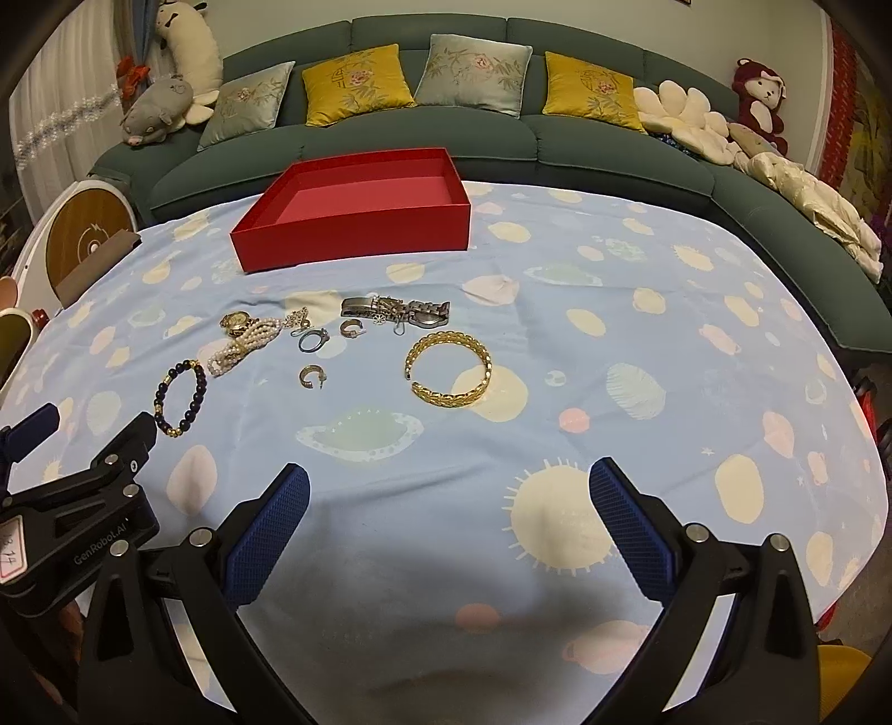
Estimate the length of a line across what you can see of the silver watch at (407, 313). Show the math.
Actual size ≈ 8.4 cm
Edge pixels: (341, 307), (448, 317)
Size in pixels = sqrt((448 - 341)^2 + (317 - 307)^2) = 107 px
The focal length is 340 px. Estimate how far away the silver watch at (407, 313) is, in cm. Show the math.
Depth = focal length * actual size / size in pixels = 340 * 8.4 / 107 = 26.7 cm
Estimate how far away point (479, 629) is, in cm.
12.1
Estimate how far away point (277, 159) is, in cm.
83.0
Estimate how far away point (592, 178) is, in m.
0.853
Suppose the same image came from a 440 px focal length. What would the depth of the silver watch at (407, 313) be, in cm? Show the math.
Depth = focal length * actual size / size in pixels = 440 * 8.4 / 107 = 34.5 cm
